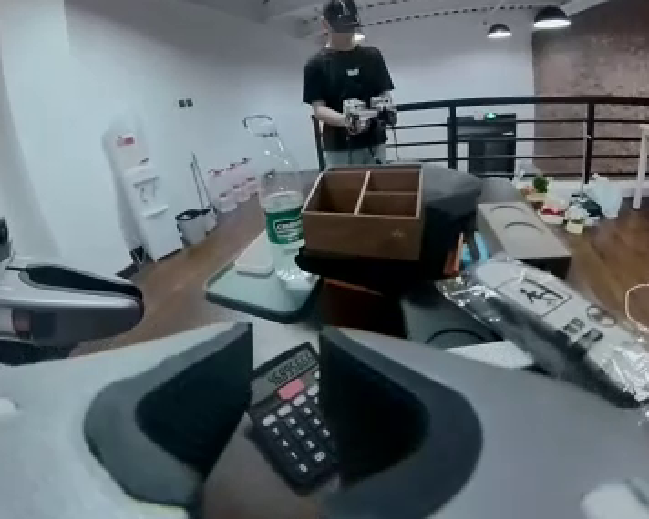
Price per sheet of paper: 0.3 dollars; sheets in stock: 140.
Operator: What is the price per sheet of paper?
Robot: 0.3 dollars
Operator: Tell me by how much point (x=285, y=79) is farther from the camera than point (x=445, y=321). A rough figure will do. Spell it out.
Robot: three hundred seventy-two centimetres
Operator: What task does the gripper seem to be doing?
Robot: Picking up a calculator
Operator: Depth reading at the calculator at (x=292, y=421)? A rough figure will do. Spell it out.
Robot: thirty-one centimetres
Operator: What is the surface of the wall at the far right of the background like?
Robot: It has a brownish, brick-like texture.
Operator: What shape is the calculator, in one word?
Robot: Rectangular
